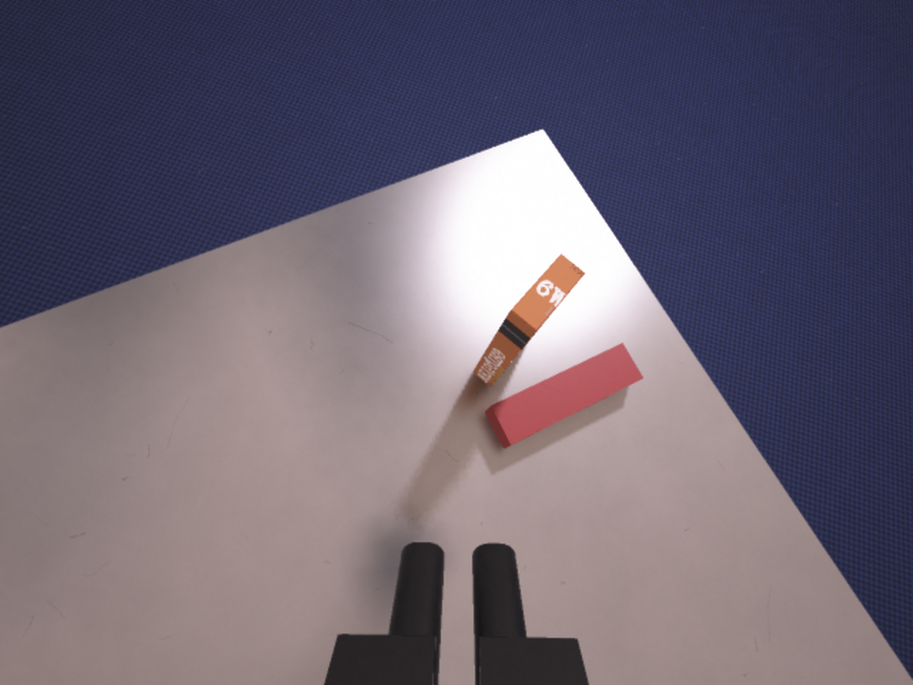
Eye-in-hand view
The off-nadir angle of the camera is 20 deg.
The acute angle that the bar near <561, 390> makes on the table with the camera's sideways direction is 26 deg.
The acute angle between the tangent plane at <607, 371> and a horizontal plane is 0 deg.
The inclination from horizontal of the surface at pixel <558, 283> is 0 deg.
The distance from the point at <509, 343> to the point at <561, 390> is 8.7 centimetres.
